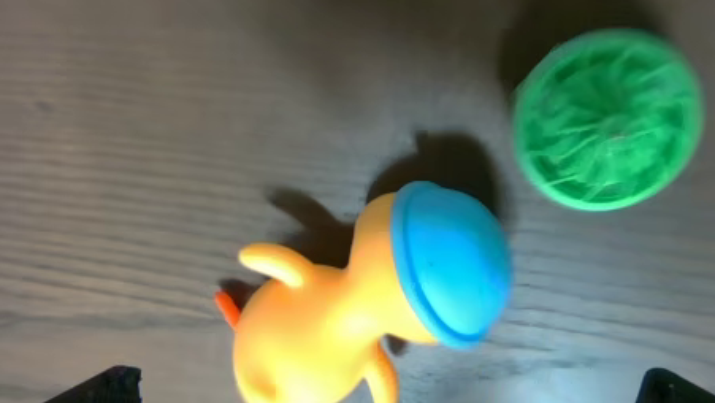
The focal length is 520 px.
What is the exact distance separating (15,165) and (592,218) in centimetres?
23.2

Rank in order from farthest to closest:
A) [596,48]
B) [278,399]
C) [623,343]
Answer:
[623,343]
[278,399]
[596,48]

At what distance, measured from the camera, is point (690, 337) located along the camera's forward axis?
18.2 centimetres

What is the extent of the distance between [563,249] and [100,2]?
19.1 cm

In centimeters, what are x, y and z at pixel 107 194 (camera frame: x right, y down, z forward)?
(-10.3, -0.3, 21.6)

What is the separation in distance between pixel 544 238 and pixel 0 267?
237 millimetres

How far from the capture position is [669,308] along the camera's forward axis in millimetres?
181

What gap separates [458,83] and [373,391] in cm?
11.3

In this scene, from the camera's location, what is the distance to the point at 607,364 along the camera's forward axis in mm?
192

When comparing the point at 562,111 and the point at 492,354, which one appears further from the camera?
the point at 492,354

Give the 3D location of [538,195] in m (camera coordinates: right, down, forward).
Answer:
(0.064, -0.002, 0.179)

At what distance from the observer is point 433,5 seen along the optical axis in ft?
0.556

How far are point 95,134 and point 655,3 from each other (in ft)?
0.676

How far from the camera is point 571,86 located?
144 millimetres

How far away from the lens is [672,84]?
0.138 meters

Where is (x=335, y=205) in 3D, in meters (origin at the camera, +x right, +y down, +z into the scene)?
(-0.008, 0.002, 0.196)

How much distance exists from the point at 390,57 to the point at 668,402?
0.131 meters

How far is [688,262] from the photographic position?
17.5 cm

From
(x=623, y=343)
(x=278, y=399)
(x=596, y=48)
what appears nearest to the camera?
(x=596, y=48)

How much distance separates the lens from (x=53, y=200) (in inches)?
8.76

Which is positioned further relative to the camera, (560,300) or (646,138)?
(560,300)

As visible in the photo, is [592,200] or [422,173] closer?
[592,200]

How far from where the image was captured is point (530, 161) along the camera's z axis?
15.2 cm
